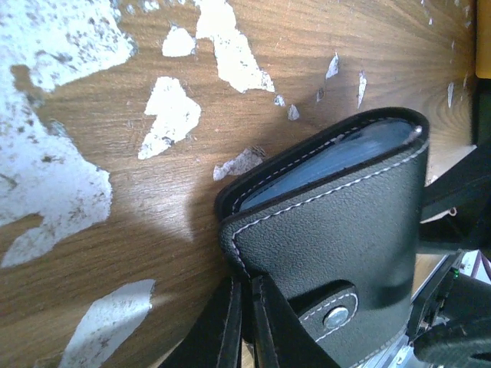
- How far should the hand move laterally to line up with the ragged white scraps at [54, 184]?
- Probably 35 millimetres to the left.
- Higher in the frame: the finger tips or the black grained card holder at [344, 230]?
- The black grained card holder at [344, 230] is higher in the frame.
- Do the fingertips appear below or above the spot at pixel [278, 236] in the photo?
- In the photo, the fingertips are below the spot at pixel [278, 236].
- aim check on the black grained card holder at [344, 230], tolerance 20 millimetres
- nope
